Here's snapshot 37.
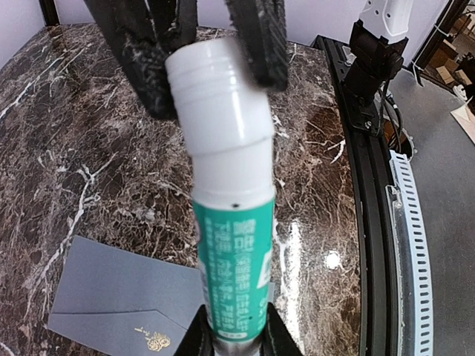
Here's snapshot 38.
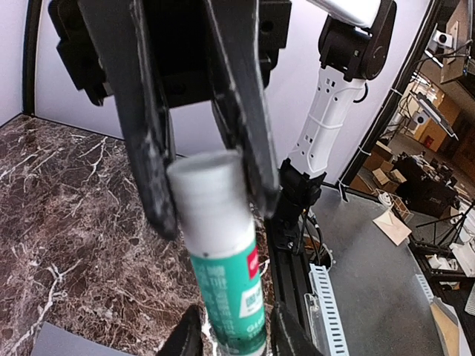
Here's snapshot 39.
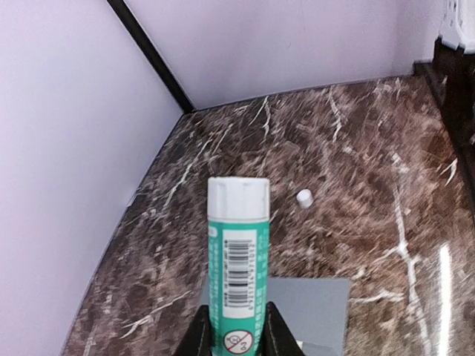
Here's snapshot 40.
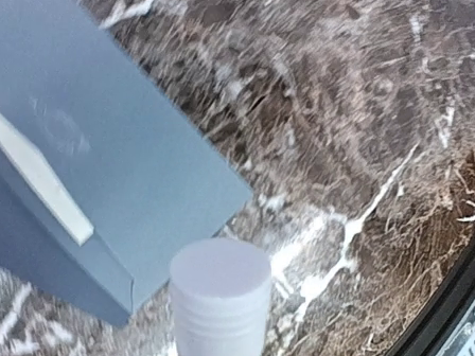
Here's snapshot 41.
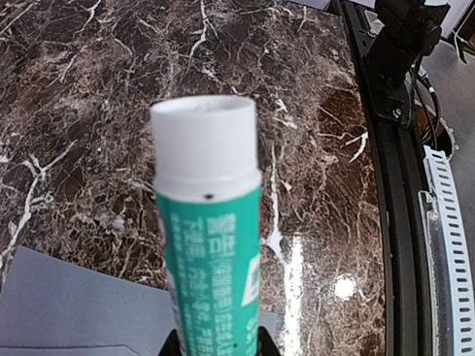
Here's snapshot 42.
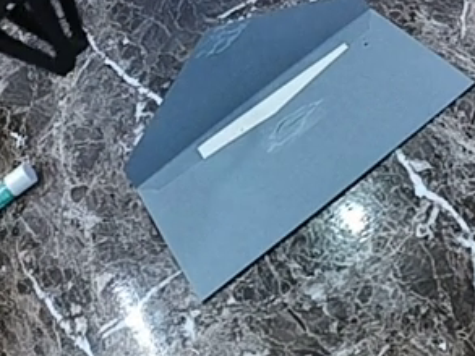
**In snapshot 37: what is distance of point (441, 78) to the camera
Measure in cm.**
That's 216cm.

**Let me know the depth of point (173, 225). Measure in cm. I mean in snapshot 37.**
I'd estimate 26cm.

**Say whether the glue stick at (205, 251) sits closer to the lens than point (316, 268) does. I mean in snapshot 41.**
yes

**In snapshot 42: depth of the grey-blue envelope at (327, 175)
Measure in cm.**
Roughly 34cm.

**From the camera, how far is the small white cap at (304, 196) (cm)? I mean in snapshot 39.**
I'd estimate 38cm.

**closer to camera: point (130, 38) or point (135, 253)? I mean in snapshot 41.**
Point (135, 253) is closest.

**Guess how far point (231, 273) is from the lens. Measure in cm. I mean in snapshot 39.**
Close to 7cm.

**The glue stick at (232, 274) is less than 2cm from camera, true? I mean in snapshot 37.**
no

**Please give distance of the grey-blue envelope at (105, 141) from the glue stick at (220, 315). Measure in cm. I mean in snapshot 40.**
Estimated: 17cm.

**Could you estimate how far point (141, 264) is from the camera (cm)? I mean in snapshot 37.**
Approximately 23cm.

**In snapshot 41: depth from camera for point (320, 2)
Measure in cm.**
About 57cm from the camera.

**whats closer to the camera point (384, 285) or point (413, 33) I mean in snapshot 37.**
Pretty sure it's point (384, 285).

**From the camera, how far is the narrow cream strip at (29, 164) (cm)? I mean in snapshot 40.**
Approximately 19cm.

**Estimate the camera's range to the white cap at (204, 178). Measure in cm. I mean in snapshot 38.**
5cm or so.

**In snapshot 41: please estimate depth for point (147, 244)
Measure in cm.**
It's about 26cm away.

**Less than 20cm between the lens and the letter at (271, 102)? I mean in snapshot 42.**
no

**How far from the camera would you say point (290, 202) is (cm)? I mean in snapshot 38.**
50cm, roughly.

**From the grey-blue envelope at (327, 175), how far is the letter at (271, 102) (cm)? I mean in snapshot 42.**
It comes to 8cm.

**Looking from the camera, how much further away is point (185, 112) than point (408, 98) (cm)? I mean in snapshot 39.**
Estimated 44cm.

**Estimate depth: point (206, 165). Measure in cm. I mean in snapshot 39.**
Approximately 58cm.

